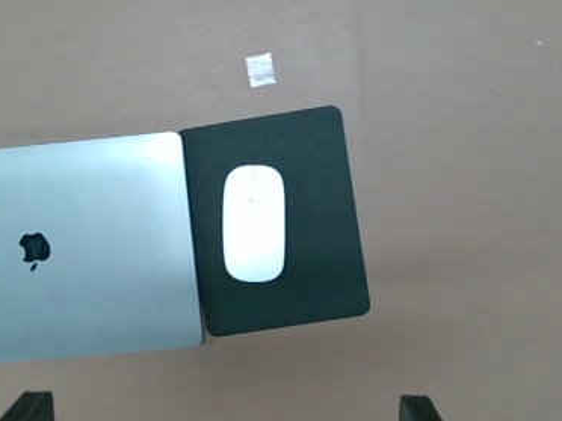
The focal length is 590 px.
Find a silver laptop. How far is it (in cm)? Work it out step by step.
Location: (29, 252)
Edge pixels: (29, 147), (50, 356)
Size in the image = √((50 - 29)² + (356 - 147)²) = 210 px
True size ≈ 20.4 cm
Depth = focal length · true size / size in the image = 590 · 20.4 / 210 = 57.3 cm
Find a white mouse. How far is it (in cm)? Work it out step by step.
Location: (254, 218)
Edge pixels: (253, 165), (253, 281)
Size in the image = 281 - 165 = 116 px
True size ≈ 11.3 cm
Depth = focal length · true size / size in the image = 590 · 11.3 / 116 = 57.5 cm
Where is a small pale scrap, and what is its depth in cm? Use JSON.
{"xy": [262, 74], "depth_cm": 55.9}
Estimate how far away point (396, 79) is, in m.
0.556
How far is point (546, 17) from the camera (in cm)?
54.8
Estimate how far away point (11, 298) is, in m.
0.564
